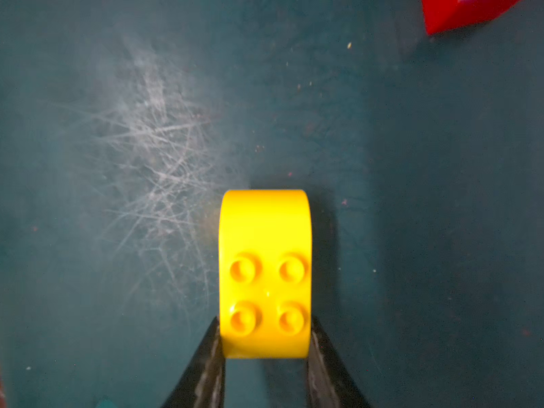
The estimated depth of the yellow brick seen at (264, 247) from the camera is 81 mm.
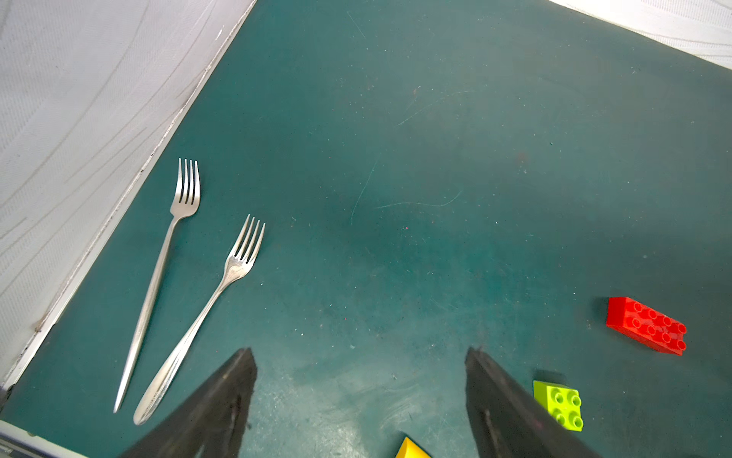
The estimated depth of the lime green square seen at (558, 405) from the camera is 239 mm.
